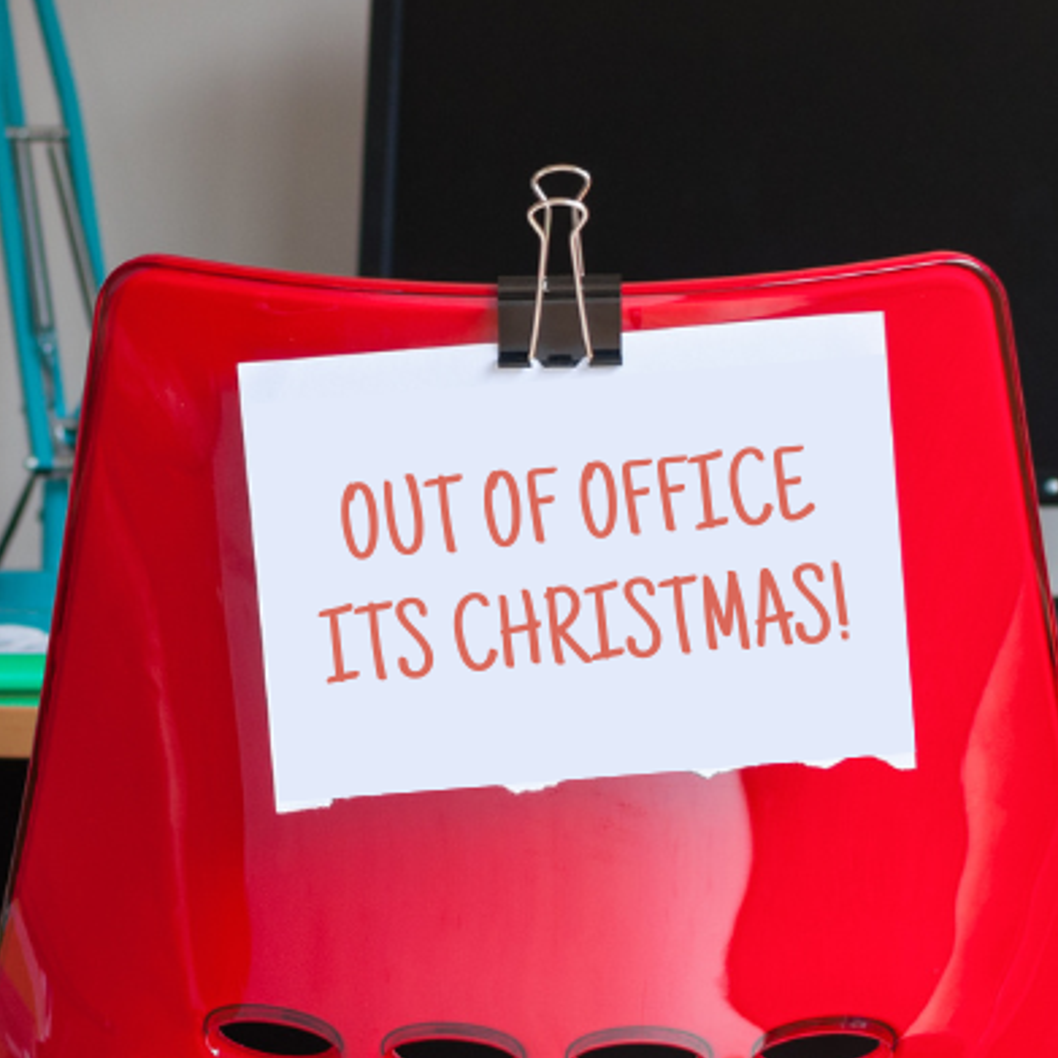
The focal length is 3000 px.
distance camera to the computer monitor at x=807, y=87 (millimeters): 1615
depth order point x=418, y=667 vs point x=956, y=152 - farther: point x=956, y=152
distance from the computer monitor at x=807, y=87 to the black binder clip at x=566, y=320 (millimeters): 652
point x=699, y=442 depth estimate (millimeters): 1019
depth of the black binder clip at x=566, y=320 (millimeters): 1011
